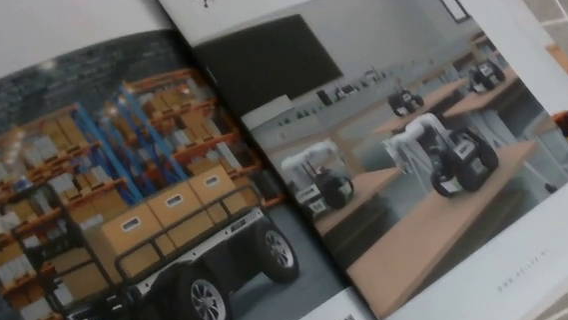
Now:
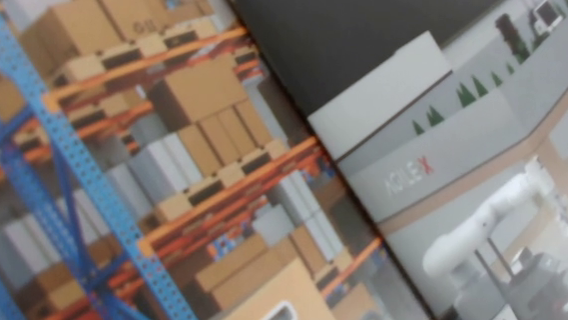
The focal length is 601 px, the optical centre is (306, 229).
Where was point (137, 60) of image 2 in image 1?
[172, 111]
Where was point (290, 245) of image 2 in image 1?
[218, 161]
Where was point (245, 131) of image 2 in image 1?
[204, 129]
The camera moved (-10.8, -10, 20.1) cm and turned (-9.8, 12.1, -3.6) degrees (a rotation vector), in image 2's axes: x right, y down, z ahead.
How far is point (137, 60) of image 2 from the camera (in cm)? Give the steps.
Same point in image 1: (172, 111)
Lens distortion: small
Without the rotation = (172, 111) rotated by (9.8, -12.1, 3.6) degrees = (31, -28)
Shift in x = 31 - 137 = -106 px
Pixels from centre = 31 - 306 = -275 px
Depth = (focal length × move right - pixels from centre × move ahead) / shift = (601 × (-10.8) - (-275) × 20.1) / (-106) = (-6490.8 - (-5527.5)) / (-106) = -963.3 / (-106) = 9.1 cm
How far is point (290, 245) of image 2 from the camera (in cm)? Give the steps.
Same point in image 1: (218, 161)
Lens distortion: small
Without the rotation = (218, 161) rotated by (9.8, -12.1, 3.6) degrees = (84, 36)
Shift in y = 36 - 245 = -209 px
Pixels from centre = 36 - 229 = -193 px
Depth = (focal length × move down - pixels from centre × move ahead) / shift = (601 × (-10) - (-193) × 20.1) / (-209) = (-6010 - (-3879.3)) / (-209) = -2130.7 / (-209) = 10.2 cm
